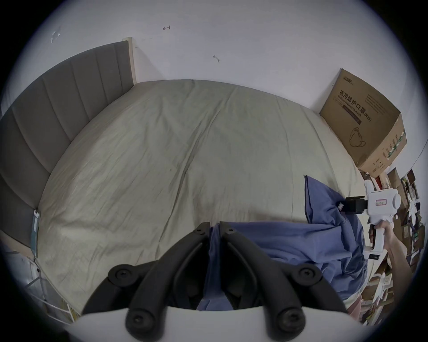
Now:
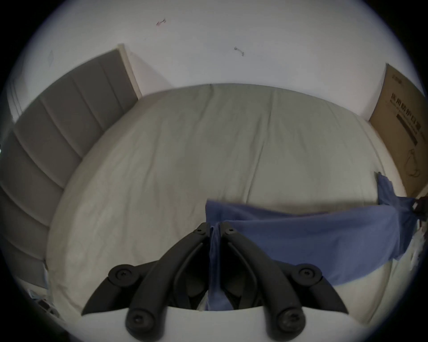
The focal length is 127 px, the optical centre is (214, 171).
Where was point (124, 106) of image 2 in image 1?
[124, 88]
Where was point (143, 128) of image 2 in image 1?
[150, 98]
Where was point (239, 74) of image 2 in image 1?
[213, 74]
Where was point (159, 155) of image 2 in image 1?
[166, 109]
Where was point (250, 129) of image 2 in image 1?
[215, 102]
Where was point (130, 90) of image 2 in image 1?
[130, 76]
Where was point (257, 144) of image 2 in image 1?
[218, 107]
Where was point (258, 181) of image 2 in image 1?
[217, 118]
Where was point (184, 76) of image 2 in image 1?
[174, 71]
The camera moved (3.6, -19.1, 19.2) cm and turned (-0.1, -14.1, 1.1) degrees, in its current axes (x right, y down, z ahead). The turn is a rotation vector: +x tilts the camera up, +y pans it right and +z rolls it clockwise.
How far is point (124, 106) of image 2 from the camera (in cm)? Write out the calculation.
In image 1: (124, 88)
Lens distortion: too large to triangulate
Depth: about 49.1 cm
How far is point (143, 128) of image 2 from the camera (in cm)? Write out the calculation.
In image 1: (150, 98)
Lens distortion: too large to triangulate
Depth: about 31.2 cm
